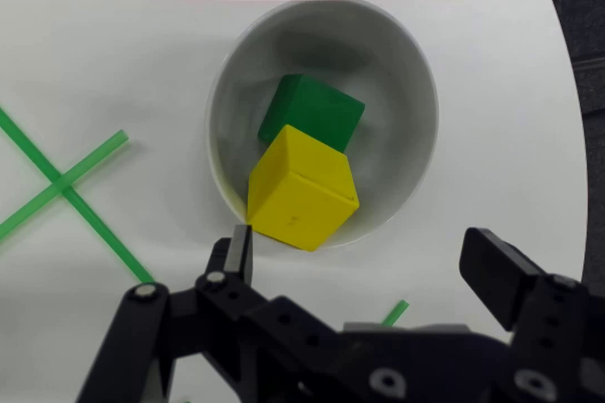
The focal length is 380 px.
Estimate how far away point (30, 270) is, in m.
0.286
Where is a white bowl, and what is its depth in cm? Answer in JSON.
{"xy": [402, 84], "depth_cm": 26.1}
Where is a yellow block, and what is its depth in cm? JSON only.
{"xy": [301, 192], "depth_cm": 20.9}
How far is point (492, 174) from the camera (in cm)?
38.2
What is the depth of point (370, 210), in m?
0.285
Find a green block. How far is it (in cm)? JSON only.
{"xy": [326, 112], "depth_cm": 25.3}
